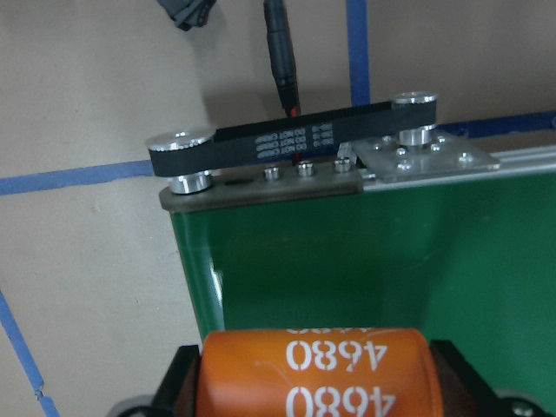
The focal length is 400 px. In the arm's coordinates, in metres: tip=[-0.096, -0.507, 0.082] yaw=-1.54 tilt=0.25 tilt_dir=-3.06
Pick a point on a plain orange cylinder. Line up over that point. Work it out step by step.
Plain orange cylinder: pixel (307, 373)
Spot straight below the gripper: (307, 319)
Gap right in the picture: about -0.004 m
Gap up in the picture: about 0.016 m, after correcting for the viewing angle (in raw pixels, the point is below the landing spot)
Picture right, in the arm's axes = (cos(yaw), sin(yaw)) = (cos(-1.54), sin(-1.54)) = (0.031, -1.000)
Picture up, in the arm's axes = (-sin(yaw), cos(yaw)) = (1.000, 0.031)
Move = gap right * picture right + gap up * picture up = -0.004 * (0.031, -1.000) + 0.016 * (1.000, 0.031) = (0.016, 0.004) m
Goal = tip + move = (-0.096, -0.507) + (0.016, 0.004) = (-0.080, -0.503) m
Distance to move = sqrt(0.016^2 + 0.004^2) = 0.016 m
Lined up already (within 0.02 m)? 0.016 < 0.02, so yes
